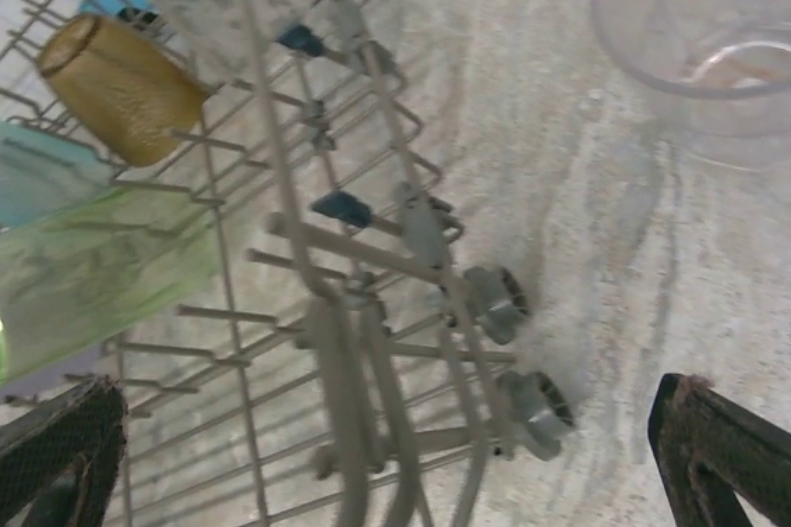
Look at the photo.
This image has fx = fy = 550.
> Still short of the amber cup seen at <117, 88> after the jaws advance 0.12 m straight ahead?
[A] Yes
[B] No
[A]
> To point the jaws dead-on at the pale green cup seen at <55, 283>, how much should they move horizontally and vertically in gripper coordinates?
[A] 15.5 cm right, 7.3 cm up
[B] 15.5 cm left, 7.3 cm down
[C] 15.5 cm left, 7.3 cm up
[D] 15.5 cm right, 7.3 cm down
[B]
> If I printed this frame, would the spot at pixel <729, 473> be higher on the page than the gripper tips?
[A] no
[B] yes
[A]
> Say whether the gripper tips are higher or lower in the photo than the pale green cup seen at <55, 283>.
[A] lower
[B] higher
[A]
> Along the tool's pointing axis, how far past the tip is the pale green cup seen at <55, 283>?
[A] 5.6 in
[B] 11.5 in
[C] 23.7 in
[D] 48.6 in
[A]
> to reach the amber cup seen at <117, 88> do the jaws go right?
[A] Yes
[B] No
[B]
